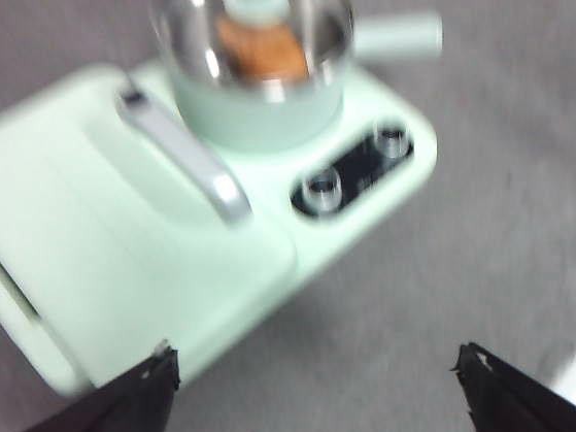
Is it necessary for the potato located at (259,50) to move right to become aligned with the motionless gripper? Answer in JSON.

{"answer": true}

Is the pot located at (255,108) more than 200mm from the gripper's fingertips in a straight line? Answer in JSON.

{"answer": true}

